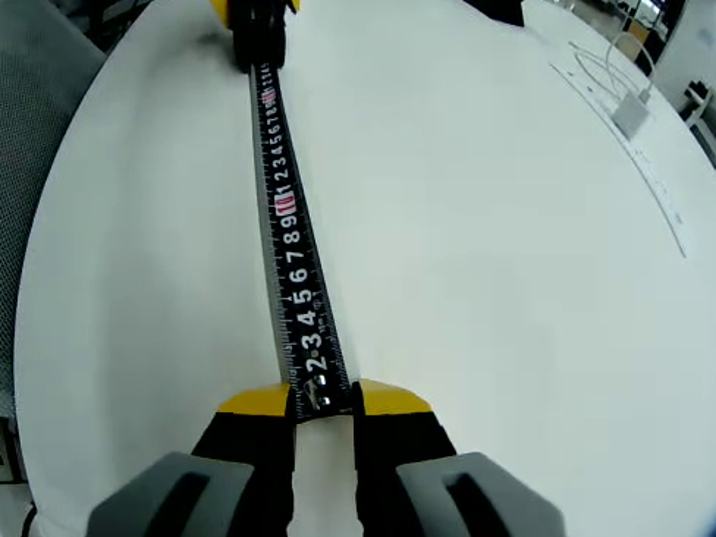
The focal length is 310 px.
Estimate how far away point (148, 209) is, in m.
0.172
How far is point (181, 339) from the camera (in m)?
0.135
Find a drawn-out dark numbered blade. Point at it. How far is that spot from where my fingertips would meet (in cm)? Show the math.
Where the fingertips would meet: at (325, 381), depth ≈ 12.5 cm
Drawn-out dark numbered blade: at (305, 329), depth ≈ 12.9 cm
Forward = object depth - fingertip depth = 12.9 - 12.5 = 0.4 cm
Right of the fingertips ≈ -0.8 cm
Down from the fingertips ≈ -2.3 cm
Distance = sqrt(forward^2 + right^2 + down^2) = sqrt(0.4^2 + (-0.8)^2 + (-2.3)^2) = 2.5 cm
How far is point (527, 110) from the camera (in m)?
0.216
